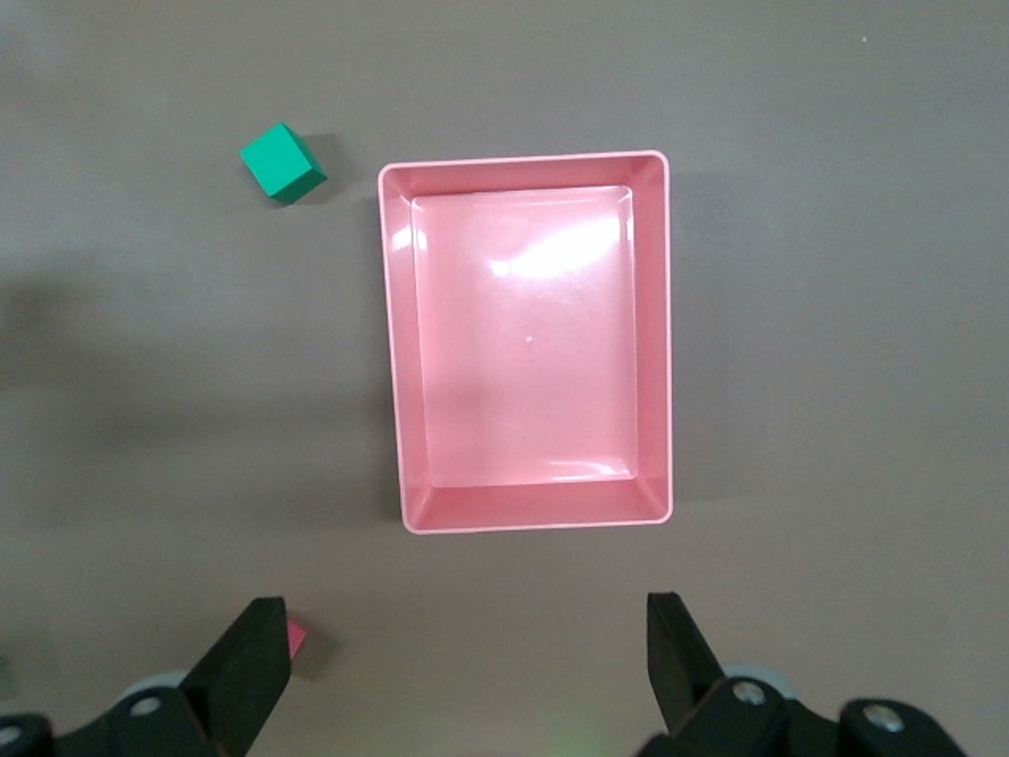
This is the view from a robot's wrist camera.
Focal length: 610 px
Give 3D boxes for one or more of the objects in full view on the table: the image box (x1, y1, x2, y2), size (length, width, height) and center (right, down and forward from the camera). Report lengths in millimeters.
1. green cube: [241, 123, 328, 203], [55, 54, 48], [-204, -201, 577] mm
2. pink plastic tray: [378, 151, 672, 533], [329, 248, 78], [23, -32, 581] mm

